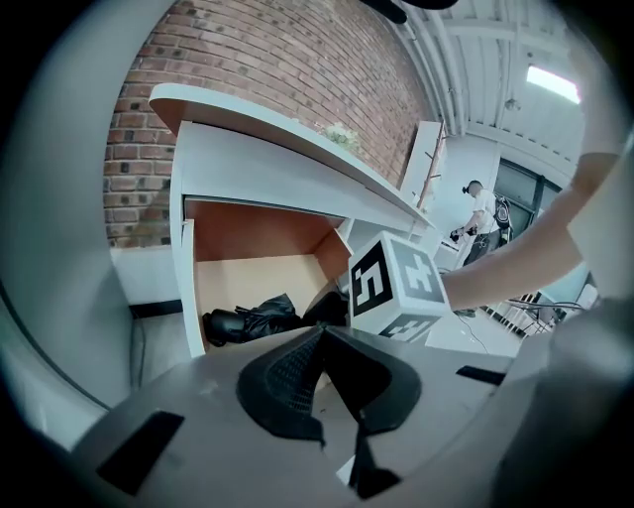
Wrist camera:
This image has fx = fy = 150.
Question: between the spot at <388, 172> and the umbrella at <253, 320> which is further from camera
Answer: the spot at <388, 172>

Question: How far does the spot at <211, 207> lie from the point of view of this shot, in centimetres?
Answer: 15.9cm

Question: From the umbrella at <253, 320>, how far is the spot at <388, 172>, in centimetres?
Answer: 161.5cm

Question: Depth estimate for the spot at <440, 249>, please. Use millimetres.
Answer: 1601mm

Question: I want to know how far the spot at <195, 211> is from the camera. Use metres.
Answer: 0.150m

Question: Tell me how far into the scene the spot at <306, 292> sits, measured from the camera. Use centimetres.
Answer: 30.9cm

